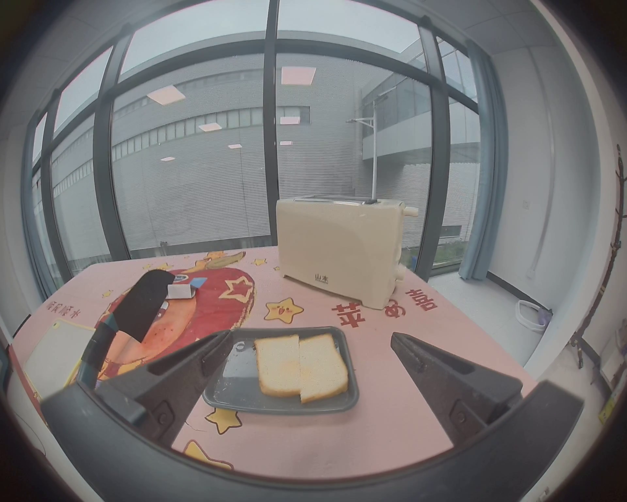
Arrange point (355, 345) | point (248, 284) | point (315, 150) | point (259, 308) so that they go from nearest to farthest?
1. point (355, 345)
2. point (259, 308)
3. point (248, 284)
4. point (315, 150)

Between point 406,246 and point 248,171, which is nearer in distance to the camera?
point 248,171

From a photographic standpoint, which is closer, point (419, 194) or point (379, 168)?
point (379, 168)

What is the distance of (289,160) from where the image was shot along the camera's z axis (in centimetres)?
103.0

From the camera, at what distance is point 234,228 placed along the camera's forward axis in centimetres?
118.9

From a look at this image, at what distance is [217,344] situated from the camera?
0.078 metres

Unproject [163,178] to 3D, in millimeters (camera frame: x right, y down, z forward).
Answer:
(-1103, -547, 943)

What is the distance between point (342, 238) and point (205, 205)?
1211mm

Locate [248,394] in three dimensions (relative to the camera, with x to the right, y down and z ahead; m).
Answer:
(-0.067, 0.148, 0.140)

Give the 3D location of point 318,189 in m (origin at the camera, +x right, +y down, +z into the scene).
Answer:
(0.041, -0.439, 1.137)

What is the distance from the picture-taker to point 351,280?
0.268 metres

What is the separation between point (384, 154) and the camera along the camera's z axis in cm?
110.9

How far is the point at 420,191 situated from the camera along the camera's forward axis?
50.15 inches

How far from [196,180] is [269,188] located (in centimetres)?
56.4

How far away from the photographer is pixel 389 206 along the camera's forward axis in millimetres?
217

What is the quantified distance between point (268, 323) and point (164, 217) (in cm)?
139.8

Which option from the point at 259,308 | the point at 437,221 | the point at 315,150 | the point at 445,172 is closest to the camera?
the point at 259,308

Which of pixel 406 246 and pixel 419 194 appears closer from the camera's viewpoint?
pixel 419 194

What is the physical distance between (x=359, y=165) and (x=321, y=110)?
46.8 centimetres

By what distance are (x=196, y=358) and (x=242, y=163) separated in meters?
1.251

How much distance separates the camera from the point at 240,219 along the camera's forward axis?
3.847 ft

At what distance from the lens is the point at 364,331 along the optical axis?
8.79 inches

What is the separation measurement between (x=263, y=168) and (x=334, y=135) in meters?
0.542
